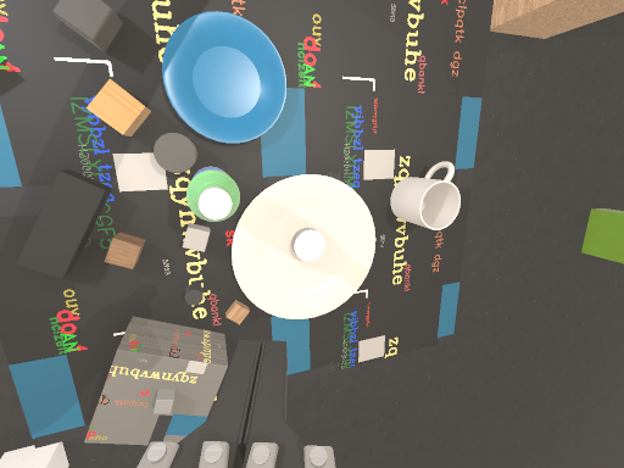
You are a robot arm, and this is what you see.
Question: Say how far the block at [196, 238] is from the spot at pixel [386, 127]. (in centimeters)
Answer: 35.3 cm

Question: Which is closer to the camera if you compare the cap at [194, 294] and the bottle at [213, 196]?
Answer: the bottle

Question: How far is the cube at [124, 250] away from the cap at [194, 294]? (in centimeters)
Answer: 11.1 cm

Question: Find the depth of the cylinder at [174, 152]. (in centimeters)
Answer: 38.4 cm

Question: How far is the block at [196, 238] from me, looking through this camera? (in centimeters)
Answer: 42.3 cm

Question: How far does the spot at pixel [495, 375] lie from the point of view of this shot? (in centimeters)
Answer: 214.3 cm

